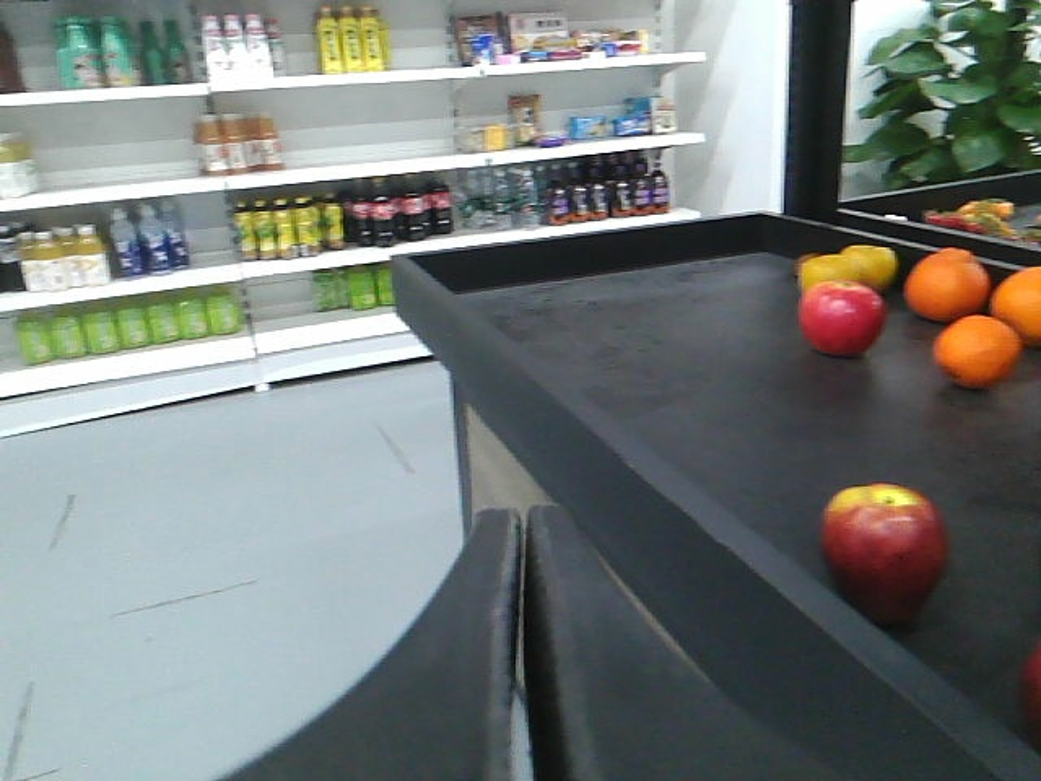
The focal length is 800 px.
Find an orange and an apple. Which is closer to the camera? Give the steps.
Orange: pixel (978, 349), depth ≈ 83.7 cm
Apple: pixel (884, 537), depth ≈ 49.8 cm
Compare the depths: 49.8 < 83.7
Answer: apple
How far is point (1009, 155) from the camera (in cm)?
240.4
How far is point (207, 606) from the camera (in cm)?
168.1
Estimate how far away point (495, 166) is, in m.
3.090
